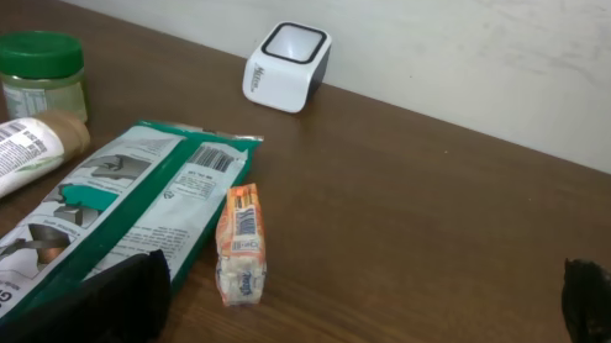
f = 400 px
Slicing the image top to bottom at a point between the orange-red packet @ (241, 274) and the green cap @ (37, 54), would the green cap @ (37, 54) be in the right or left half? Left.
For a person standing opposite the camera and facing it, which side of the orange-red packet @ (241, 274) is the green cap @ (37, 54) on from their point of view, left or right? Right.
